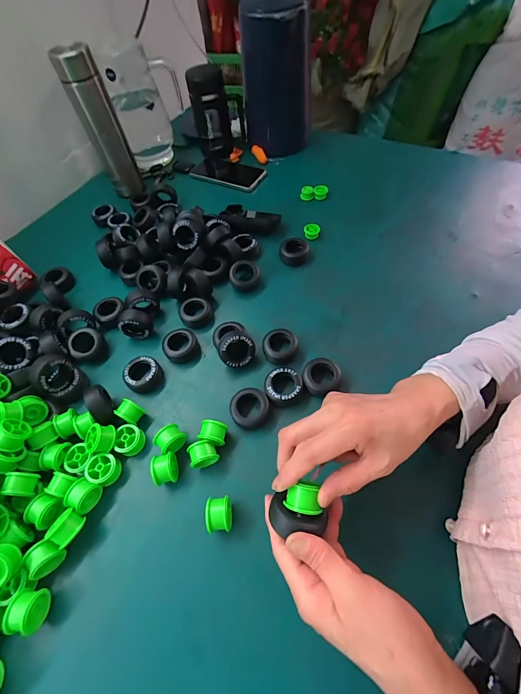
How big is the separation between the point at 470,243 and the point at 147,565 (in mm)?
652

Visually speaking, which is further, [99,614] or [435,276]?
[435,276]

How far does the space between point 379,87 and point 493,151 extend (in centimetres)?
50.3

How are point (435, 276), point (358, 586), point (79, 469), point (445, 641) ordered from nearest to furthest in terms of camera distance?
1. point (358, 586)
2. point (445, 641)
3. point (79, 469)
4. point (435, 276)

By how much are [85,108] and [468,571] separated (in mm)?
825

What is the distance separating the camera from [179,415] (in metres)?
0.409

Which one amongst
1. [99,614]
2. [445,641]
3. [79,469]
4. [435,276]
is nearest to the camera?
[445,641]

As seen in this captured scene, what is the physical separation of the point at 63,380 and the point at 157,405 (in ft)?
0.426

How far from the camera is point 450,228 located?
0.544 m

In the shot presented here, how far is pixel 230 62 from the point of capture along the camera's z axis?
133.7 centimetres

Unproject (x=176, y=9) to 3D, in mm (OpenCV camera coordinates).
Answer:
(-160, -647, 594)

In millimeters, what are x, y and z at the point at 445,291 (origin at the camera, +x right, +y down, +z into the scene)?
(285, -86, 479)

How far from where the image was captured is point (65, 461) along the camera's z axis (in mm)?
363

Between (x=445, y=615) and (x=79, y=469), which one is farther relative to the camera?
(x=79, y=469)

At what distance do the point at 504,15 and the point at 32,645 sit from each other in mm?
2018

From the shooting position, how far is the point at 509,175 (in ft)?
1.942

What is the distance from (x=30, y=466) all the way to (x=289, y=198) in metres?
0.610

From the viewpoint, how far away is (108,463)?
0.361m

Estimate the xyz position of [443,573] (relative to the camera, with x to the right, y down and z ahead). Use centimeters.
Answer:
(17.3, 21.3, 29.2)

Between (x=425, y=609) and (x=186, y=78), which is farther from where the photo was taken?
(x=186, y=78)

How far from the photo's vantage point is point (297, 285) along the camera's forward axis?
0.509 metres

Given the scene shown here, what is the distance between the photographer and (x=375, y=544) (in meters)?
0.316

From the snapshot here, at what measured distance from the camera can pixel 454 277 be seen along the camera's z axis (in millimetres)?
488
